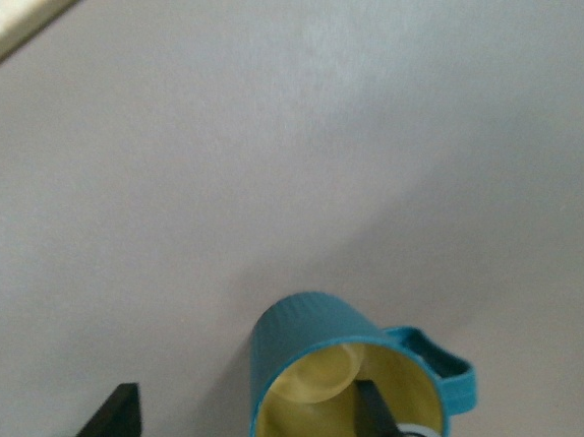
What is the projected distance from the fingertips to the handle at (453,371) along the approach direction? Report lengths in millimetres. Number only.
Answer: 18
How far should the hand move laterally to line up with the handle at (453,371)? Report lengths in millimetres.
Answer: 94 to the right
